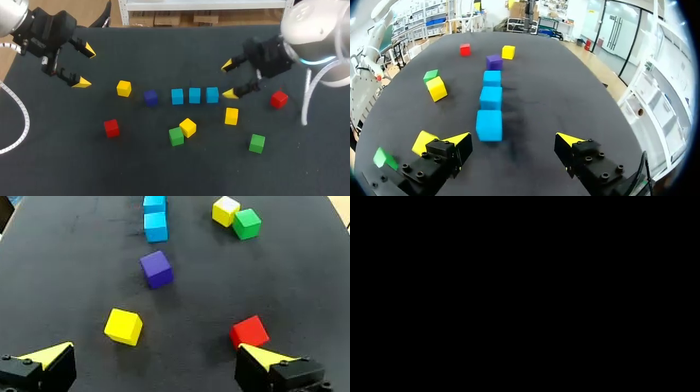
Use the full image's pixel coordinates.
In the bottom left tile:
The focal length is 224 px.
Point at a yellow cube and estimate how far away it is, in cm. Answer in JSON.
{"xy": [124, 325], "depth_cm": 23.0}
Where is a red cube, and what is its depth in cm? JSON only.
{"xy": [250, 332], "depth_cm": 20.7}
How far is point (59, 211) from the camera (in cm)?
40.4
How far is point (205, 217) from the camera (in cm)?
34.1
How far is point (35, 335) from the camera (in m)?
0.264
